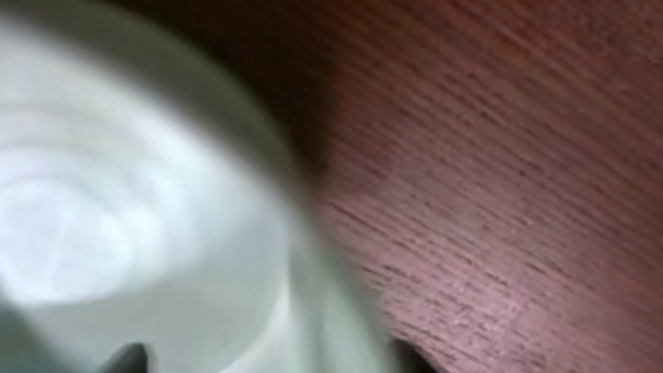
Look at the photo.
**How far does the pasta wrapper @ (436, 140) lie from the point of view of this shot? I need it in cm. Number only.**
not in the image

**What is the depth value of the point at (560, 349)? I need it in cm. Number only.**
13.1

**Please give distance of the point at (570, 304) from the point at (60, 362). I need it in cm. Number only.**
10.3

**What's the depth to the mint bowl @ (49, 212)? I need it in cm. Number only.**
10.5

